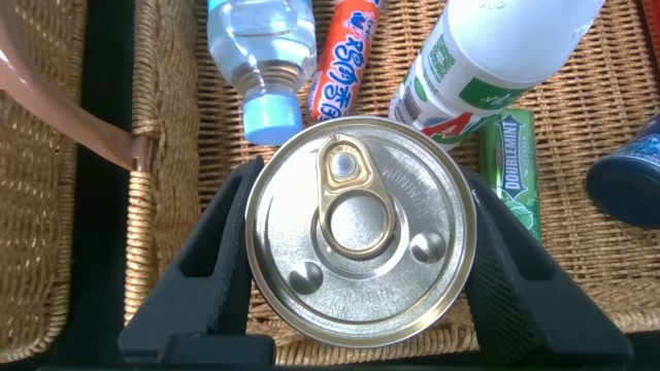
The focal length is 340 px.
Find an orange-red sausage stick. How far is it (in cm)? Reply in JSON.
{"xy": [341, 62], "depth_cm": 19.8}
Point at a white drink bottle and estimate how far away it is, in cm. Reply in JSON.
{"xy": [485, 62], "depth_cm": 12.2}
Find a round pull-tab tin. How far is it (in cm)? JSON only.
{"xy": [361, 229], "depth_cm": 9.8}
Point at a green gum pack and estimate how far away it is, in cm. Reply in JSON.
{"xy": [513, 166], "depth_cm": 19.6}
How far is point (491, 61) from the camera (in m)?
0.12
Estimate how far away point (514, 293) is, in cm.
8.1
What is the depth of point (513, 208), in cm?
19.1
